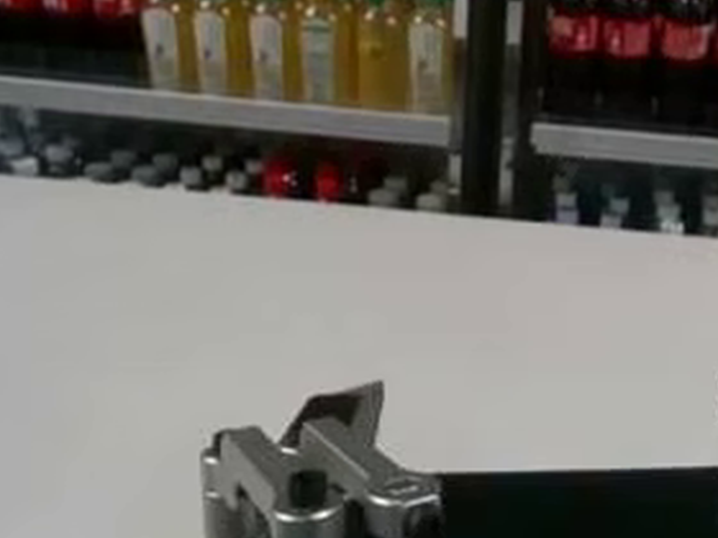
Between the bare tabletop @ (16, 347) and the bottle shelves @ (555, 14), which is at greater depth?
the bottle shelves

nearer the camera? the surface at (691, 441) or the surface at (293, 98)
the surface at (691, 441)

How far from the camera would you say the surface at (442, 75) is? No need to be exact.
110 cm

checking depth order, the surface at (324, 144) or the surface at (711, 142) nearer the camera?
the surface at (711, 142)

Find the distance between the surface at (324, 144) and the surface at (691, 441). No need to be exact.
102 cm

